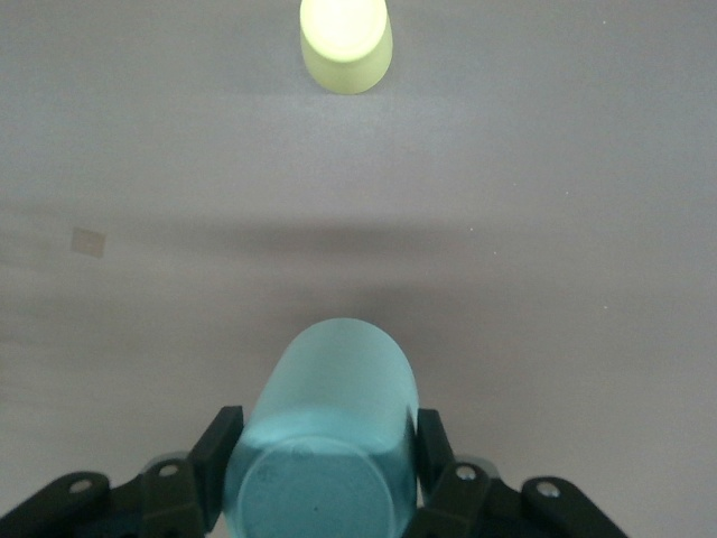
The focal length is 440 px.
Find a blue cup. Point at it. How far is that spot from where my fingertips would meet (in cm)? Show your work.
Where the fingertips would meet: at (332, 428), depth: about 16.4 cm
Blue cup: at (322, 467), depth: about 11.8 cm
Forward = object depth - fingertip depth = 11.8 - 16.4 = -4.6 cm
Right of the fingertips: about 0.0 cm
Down from the fingertips: about -0.6 cm
Distance = sqrt(forward^2 + right^2 + down^2) = sqrt((-4.6)^2 + 0.0^2 + (-0.6)^2) = 4.6 cm
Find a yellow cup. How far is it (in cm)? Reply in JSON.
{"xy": [347, 39], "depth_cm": 28.3}
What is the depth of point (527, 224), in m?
0.40
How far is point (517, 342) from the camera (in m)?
0.42
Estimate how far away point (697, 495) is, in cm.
47.1
